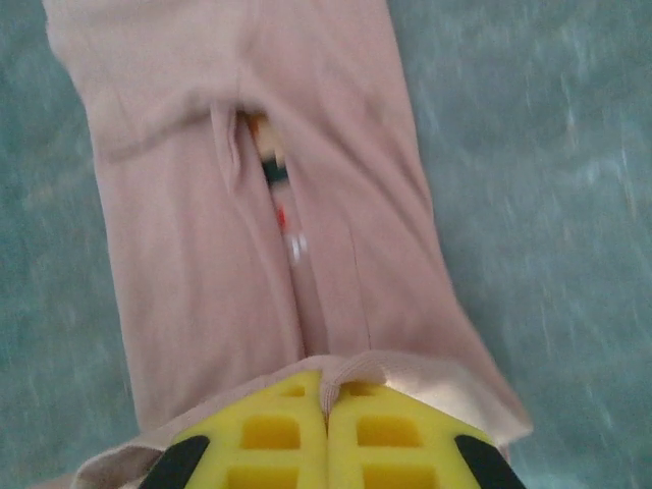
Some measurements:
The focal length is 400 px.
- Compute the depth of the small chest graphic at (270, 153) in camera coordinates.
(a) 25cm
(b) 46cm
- a
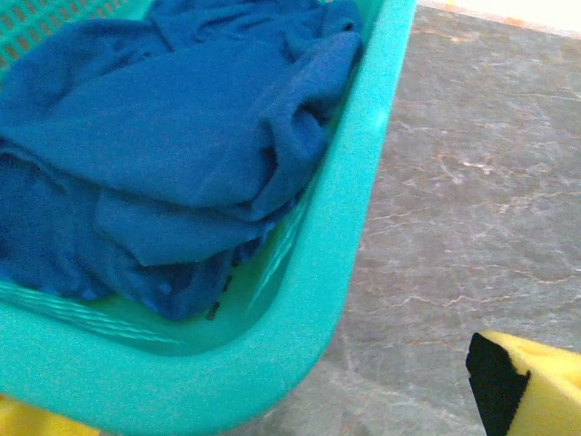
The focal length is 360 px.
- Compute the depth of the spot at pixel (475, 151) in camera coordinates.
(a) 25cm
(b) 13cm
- a
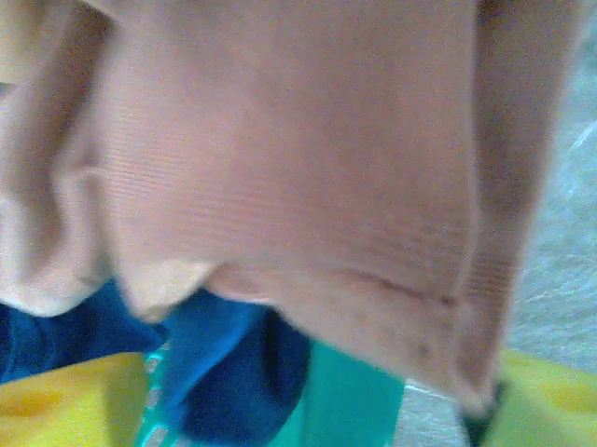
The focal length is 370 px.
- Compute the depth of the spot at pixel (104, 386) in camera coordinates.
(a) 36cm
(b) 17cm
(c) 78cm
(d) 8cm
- d
